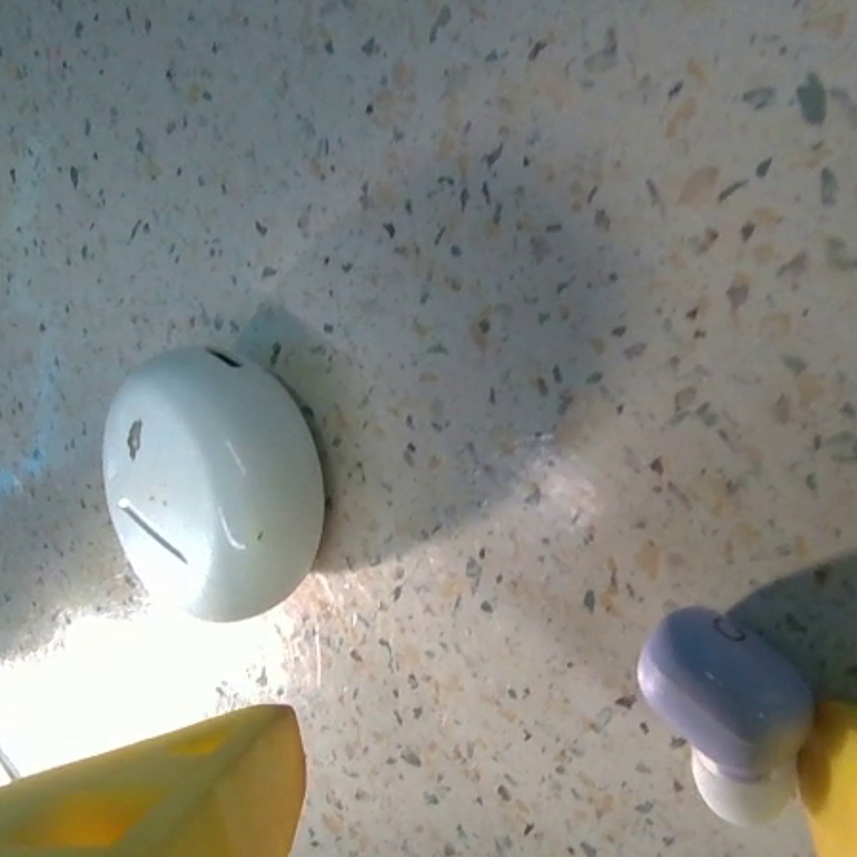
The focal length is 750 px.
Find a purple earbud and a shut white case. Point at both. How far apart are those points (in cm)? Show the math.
Purple earbud: at (726, 703), depth ≈ 8.4 cm
Shut white case: at (214, 481), depth ≈ 11.8 cm
Offset in the image plane ≈ 7.6 cm
Depth offset = 11.8 - 8.4 = 3.4 cm
Total distance = √(offset in the image plane² + depth offset²) = √(7.6² + 3.4²) = 8.3 cm
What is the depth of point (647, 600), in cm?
10.2
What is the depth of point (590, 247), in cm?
9.8
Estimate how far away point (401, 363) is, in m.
0.119
